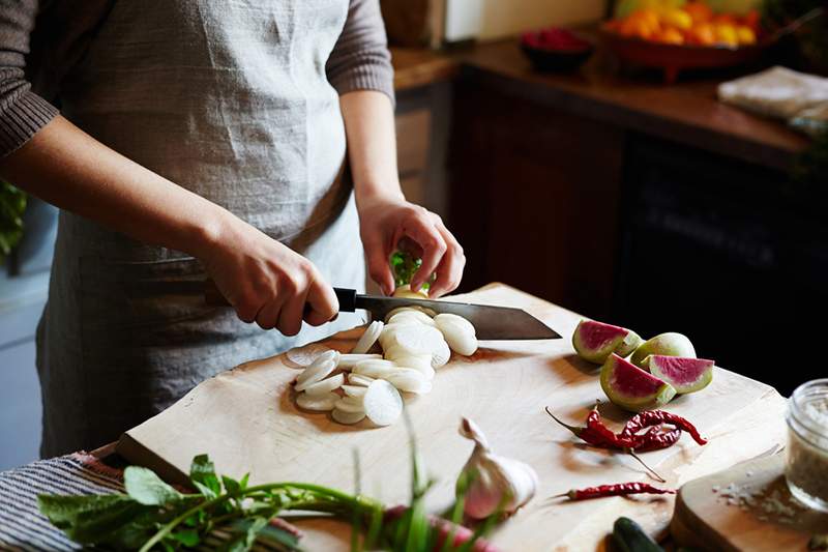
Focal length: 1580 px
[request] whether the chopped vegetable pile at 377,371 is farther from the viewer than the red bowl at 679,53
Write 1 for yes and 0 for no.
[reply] 0
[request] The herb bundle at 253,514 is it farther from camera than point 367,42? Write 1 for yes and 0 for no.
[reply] 0
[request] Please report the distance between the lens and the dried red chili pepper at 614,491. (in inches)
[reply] 51.6 inches
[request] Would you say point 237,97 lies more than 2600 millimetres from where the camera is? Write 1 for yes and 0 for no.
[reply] 0
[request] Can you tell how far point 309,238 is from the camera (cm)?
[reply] 171.1 centimetres
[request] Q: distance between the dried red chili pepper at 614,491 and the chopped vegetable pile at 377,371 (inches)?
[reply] 10.1 inches
